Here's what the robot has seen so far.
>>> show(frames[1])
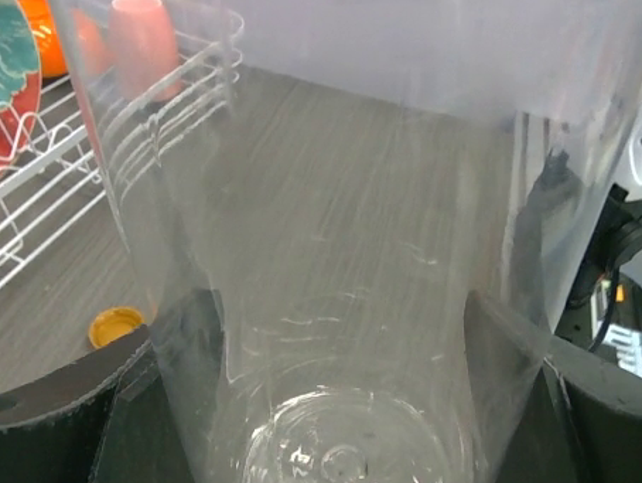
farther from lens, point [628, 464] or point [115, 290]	point [115, 290]
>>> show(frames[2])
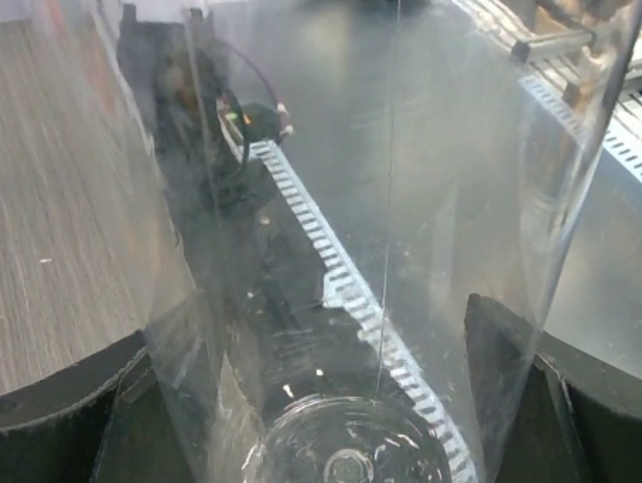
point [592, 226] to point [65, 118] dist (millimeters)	528
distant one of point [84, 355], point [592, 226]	point [592, 226]
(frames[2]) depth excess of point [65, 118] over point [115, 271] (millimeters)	107
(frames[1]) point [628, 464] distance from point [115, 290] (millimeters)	458
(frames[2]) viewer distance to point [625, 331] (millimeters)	450
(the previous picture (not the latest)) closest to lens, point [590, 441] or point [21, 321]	point [590, 441]
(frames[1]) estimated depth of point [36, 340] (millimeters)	433
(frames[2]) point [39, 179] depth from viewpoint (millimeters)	505
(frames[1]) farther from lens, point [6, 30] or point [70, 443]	point [6, 30]
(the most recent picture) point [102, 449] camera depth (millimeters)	76
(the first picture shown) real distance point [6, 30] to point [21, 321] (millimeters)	257
